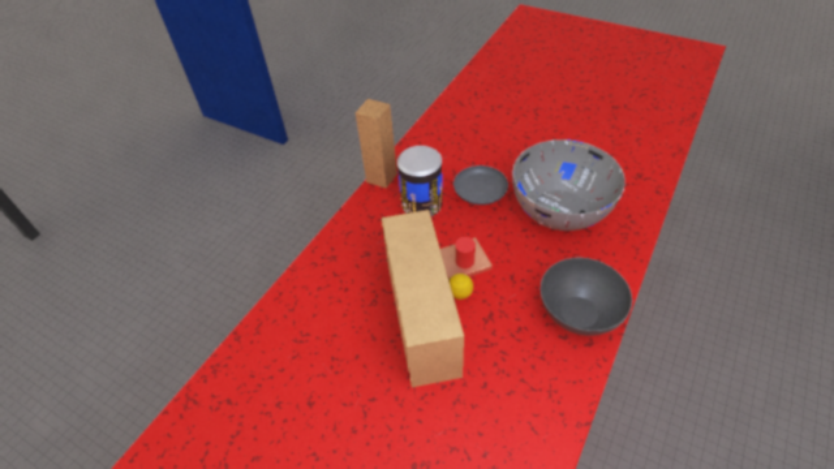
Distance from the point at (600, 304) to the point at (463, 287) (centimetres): 20.8
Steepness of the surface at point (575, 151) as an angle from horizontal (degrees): 79
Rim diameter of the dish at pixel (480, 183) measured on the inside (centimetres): 9.7
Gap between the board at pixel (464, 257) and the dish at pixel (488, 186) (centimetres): 7.6
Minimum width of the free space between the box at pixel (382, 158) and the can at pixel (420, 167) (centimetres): 4.4
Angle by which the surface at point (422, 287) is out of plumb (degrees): 90
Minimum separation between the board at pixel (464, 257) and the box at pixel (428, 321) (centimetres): 0.8
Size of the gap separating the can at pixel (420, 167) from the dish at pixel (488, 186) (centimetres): 2.6
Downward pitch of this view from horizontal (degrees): 49
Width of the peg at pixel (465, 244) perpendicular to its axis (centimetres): 3.2
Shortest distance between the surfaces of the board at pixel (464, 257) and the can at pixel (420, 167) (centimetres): 7.8
